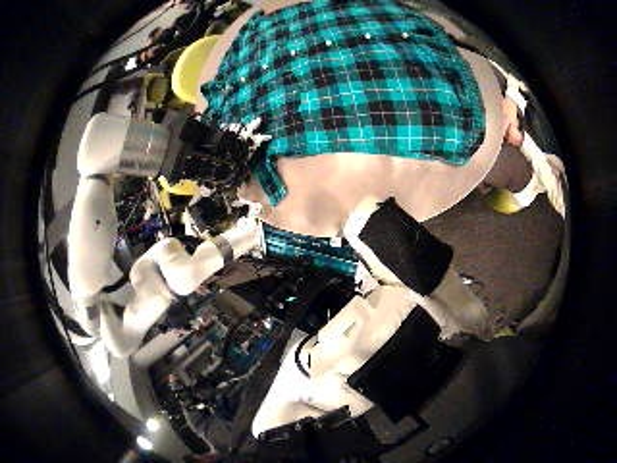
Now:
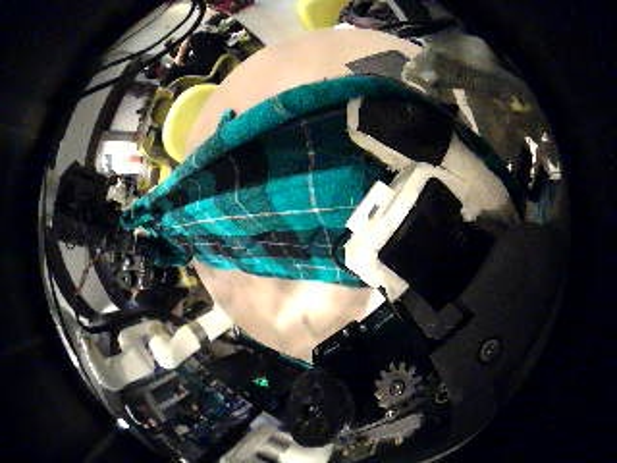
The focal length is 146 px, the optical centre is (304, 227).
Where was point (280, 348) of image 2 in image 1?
[318, 229]
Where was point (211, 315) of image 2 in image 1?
[235, 230]
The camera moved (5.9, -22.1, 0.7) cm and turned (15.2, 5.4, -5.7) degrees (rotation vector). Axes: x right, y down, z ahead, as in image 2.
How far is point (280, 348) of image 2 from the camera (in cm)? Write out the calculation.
Same point in image 1: (318, 229)
Lens distortion: too large to triangulate
Depth by eye ~ 30.7 cm
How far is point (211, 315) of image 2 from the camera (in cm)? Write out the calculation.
Same point in image 1: (235, 230)
Lens distortion: too large to triangulate
Depth by eye ~ 43.0 cm
